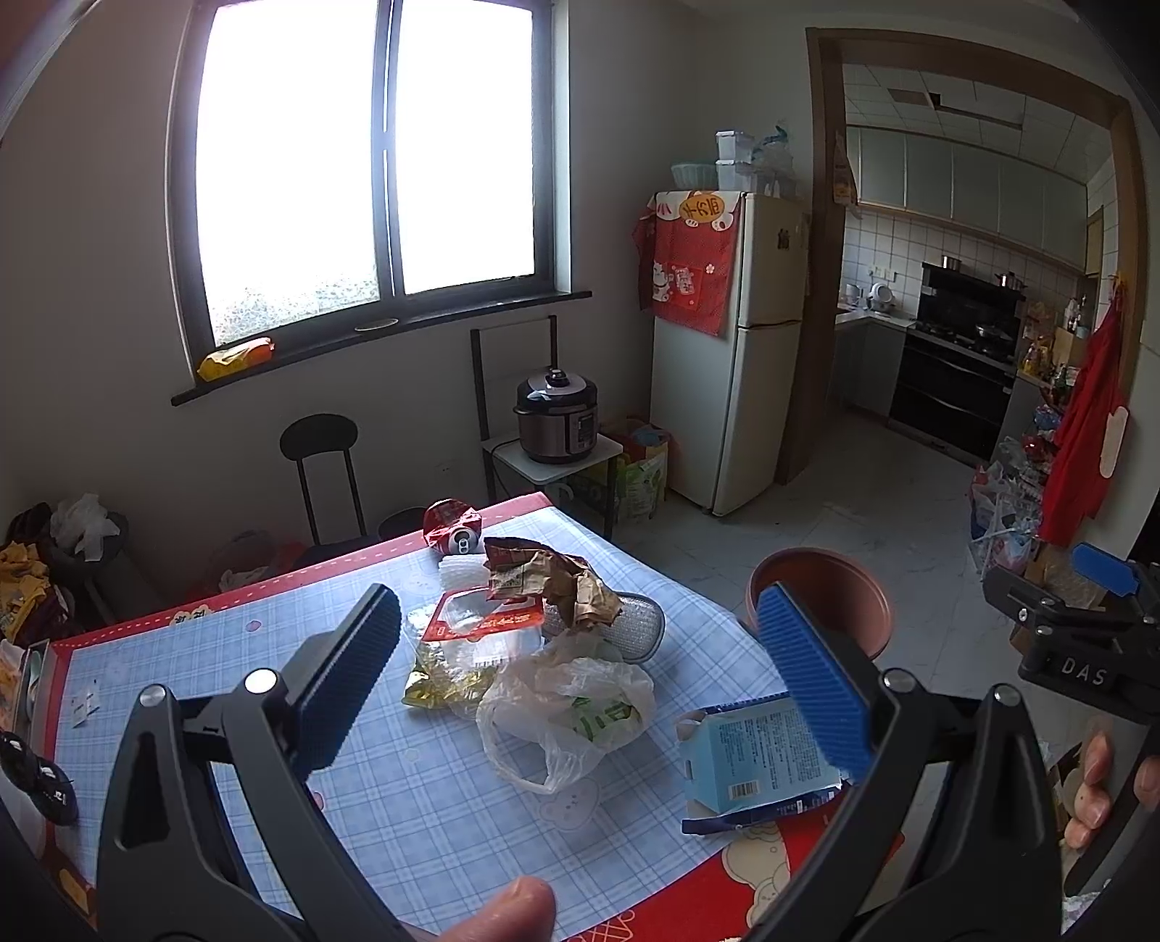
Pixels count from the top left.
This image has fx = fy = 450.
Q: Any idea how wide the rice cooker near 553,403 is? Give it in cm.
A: approx. 26.1 centimeters
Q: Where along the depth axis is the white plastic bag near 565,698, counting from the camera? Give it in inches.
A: approx. 15.7 inches
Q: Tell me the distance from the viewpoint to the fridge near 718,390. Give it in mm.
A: approx. 1701 millimeters
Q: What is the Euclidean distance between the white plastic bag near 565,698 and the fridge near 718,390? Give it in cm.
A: approx. 151.2 centimeters
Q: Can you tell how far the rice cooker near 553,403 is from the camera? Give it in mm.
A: approx. 1398 millimeters
